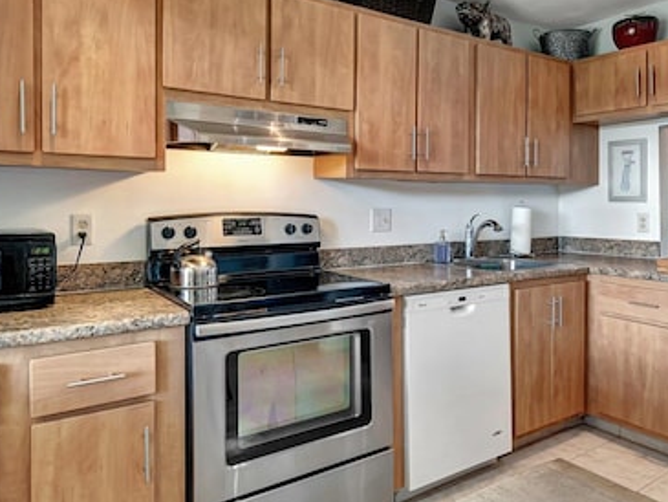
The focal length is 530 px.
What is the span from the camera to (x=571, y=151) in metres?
3.30

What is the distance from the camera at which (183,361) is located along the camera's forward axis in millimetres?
1817

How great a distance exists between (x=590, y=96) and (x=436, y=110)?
46.8 inches

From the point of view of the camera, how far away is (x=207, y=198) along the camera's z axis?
8.02ft

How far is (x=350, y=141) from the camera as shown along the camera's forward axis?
7.93 ft

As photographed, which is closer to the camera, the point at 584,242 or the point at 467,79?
the point at 467,79

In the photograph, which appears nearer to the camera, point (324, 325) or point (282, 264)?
point (324, 325)

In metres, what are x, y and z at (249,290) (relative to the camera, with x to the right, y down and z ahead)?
(-0.31, 0.14, 2.10)

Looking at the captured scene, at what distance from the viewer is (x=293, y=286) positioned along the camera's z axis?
2180 millimetres

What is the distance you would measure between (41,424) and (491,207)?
2.66 meters

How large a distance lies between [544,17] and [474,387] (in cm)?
244

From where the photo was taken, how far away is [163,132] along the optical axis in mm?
2022

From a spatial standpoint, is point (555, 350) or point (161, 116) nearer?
point (161, 116)

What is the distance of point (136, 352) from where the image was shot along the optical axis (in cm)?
173

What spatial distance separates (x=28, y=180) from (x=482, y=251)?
2.44 metres

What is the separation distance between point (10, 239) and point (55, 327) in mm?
393

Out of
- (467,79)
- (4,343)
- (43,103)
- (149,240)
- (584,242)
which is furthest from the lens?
(584,242)

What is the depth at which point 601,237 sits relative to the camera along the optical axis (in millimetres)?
3473

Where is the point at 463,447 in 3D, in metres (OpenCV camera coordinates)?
(0.61, 0.90, 2.50)

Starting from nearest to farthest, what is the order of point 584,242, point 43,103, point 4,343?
point 4,343, point 43,103, point 584,242

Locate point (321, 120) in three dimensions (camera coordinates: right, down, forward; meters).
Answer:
(-0.05, -0.58, 2.33)

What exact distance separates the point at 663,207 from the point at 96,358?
10.3 feet

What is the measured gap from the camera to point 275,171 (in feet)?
8.53
